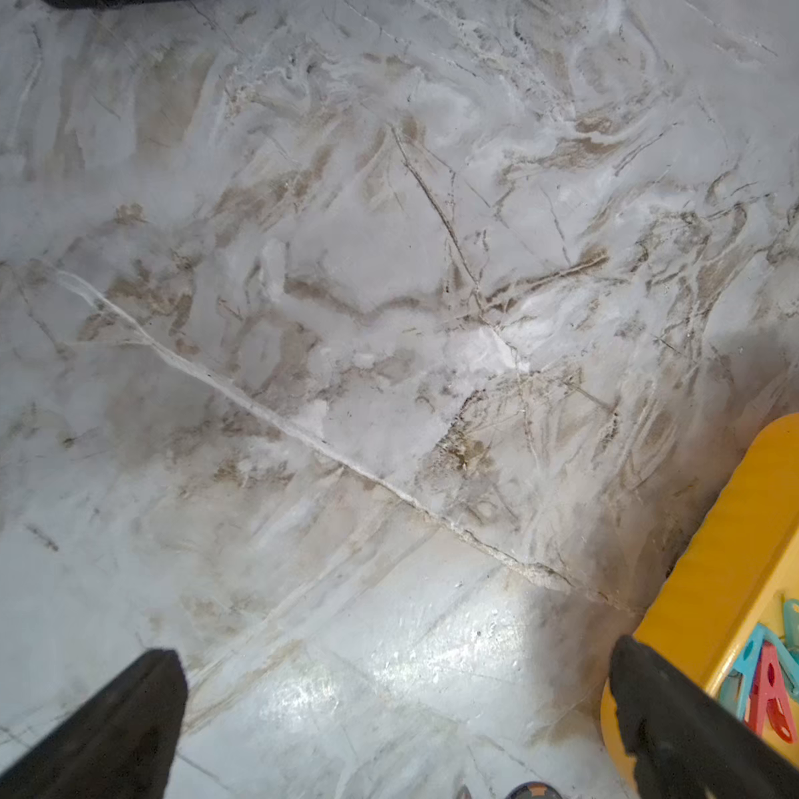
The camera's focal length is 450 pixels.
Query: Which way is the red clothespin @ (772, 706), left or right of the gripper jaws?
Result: right
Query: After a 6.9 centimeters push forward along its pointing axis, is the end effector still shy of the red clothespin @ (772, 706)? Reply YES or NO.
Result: YES
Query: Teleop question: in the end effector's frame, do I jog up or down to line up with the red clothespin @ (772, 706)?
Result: down
